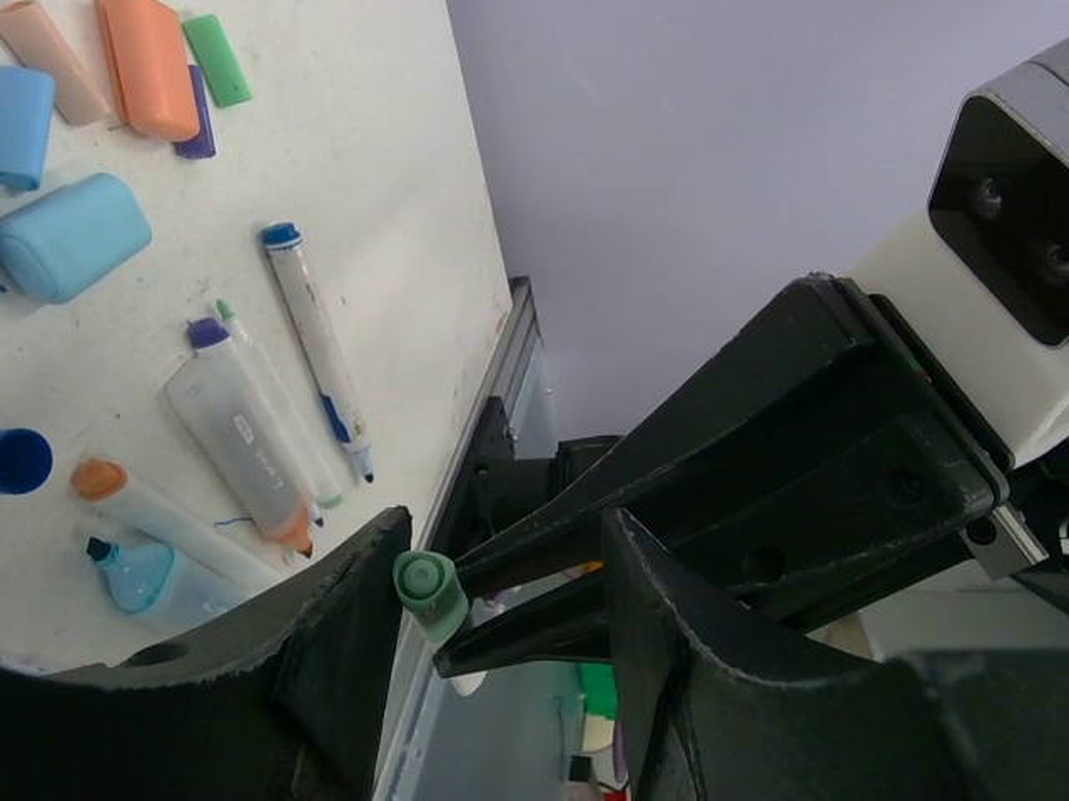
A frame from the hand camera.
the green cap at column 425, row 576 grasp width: 1.1 centimeters
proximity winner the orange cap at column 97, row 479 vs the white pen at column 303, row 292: the orange cap
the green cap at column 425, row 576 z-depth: 12.7 centimeters
